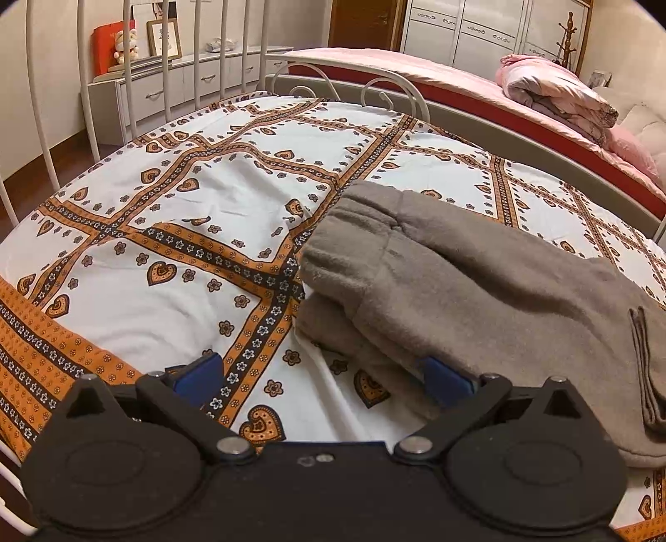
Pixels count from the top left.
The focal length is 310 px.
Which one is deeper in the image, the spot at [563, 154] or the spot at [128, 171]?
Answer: The spot at [563, 154]
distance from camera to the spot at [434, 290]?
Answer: Approximately 7.2 inches
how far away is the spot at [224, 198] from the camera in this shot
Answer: Approximately 11.5 inches
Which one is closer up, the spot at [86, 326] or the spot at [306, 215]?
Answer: The spot at [86, 326]
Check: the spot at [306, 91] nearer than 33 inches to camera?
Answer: Yes
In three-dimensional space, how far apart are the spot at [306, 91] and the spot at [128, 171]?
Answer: Approximately 20.0 inches
